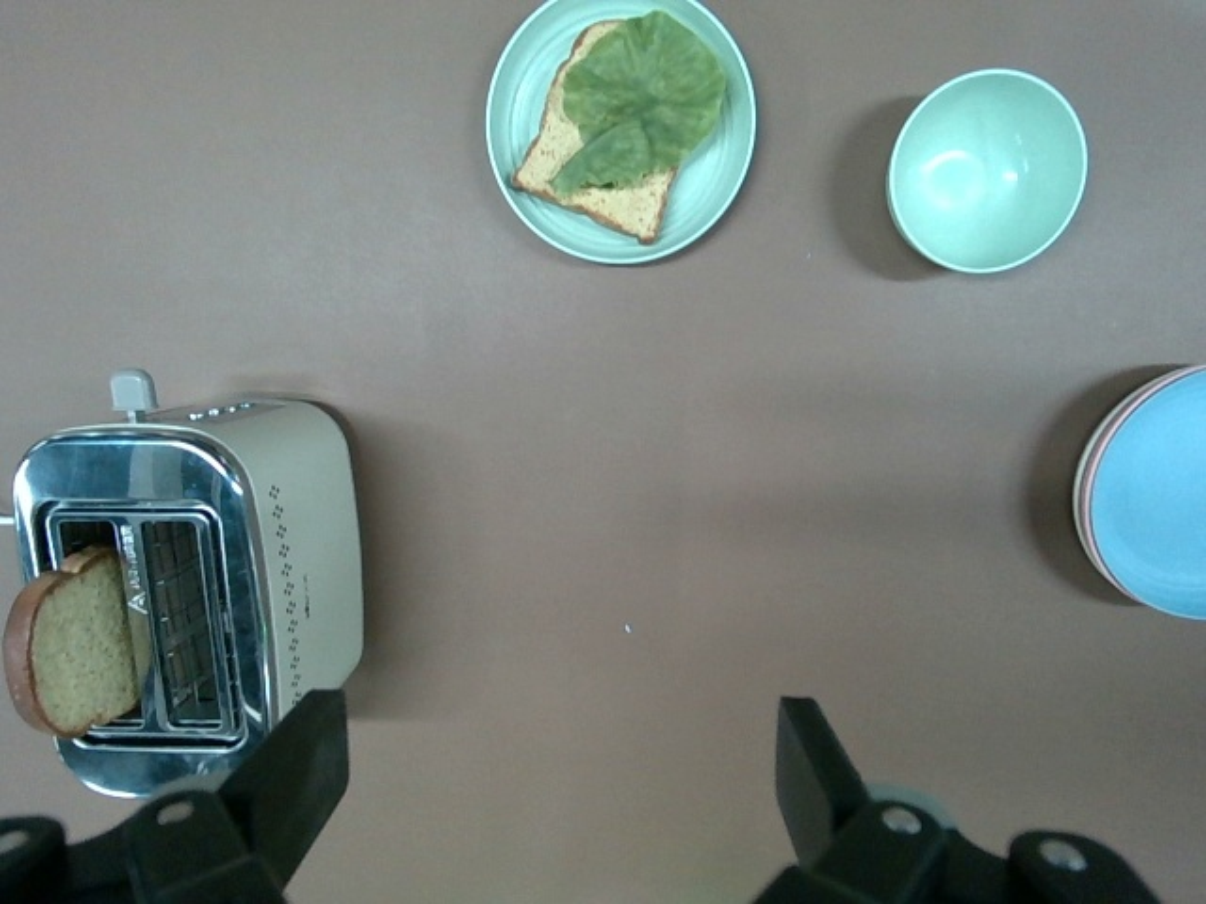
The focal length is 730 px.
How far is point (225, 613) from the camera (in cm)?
45.7
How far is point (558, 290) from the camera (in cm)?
57.9
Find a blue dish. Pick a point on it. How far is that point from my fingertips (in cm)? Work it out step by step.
Where the fingertips would meet: at (563, 736), depth ≈ 16.4 cm
Blue dish: at (1159, 501), depth ≈ 57.3 cm
Ahead = object depth - fingertip depth = 57.3 - 16.4 = 40.9 cm
Right of the fingertips ≈ 44.6 cm
Down from the fingertips ≈ -2.9 cm
Total distance = √(ahead² + right² + down²) = √(40.9² + 44.6² + (-2.9)²) = 60.6 cm
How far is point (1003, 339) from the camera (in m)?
0.574
